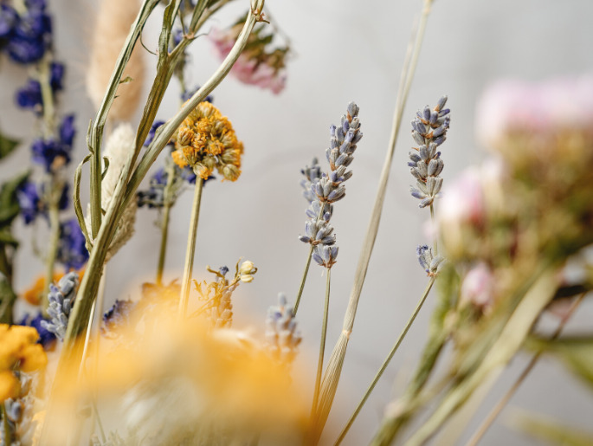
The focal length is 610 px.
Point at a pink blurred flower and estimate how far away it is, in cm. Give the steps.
Location: (252, 62)
Edges: (209, 34), (285, 85)
Apparent span = √((285 - 209)² + (85 - 34)²) = 92 px
Physical span ≈ 3.6 cm
Depth = focal length · physical span / apparent span = 610 · 3.6 / 92 = 23.9 cm
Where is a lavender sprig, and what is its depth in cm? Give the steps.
Location: (327, 192)
Edges: (294, 312), (351, 102)
Apparent span = √((351 - 294)² + (312 - 102)²) = 218 px
Physical span ≈ 6.2 cm
Depth = focal length · physical span / apparent span = 610 · 6.2 / 218 = 17.3 cm
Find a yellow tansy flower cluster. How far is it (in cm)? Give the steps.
Location: (208, 144)
Edges: (189, 114), (232, 180)
Apparent span = √((232 - 189)² + (180 - 114)²) = 79 px
Physical span ≈ 2.3 cm
Depth = focal length · physical span / apparent span = 610 · 2.3 / 79 = 17.8 cm
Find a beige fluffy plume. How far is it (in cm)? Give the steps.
Location: (109, 184)
Edges: (114, 255), (119, 125)
Apparent span = √((119 - 114)² + (255 - 125)²) = 130 px
Physical span ≈ 4.0 cm
Depth = focal length · physical span / apparent span = 610 · 4.0 / 130 = 18.8 cm
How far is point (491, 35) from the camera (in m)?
0.322
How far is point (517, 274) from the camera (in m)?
0.111
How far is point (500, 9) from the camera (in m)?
0.318
